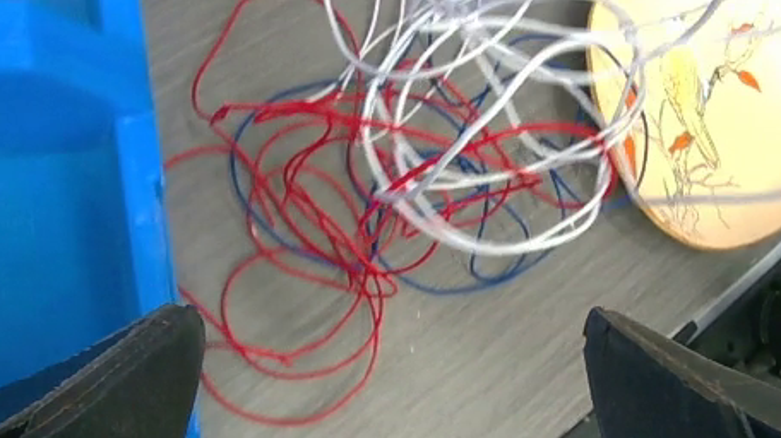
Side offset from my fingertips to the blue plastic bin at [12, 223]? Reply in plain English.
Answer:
16.7 cm left, approximately.
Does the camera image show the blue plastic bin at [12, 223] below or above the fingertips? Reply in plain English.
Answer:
In the camera image, the blue plastic bin at [12, 223] is above the fingertips.
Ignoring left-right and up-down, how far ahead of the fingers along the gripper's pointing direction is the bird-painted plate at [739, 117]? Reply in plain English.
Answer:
25.9 cm ahead.
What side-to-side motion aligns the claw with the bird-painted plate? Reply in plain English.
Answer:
Roughly 22.3 cm right for the bird-painted plate.
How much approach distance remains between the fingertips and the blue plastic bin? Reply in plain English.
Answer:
About 11.0 cm along the axis.
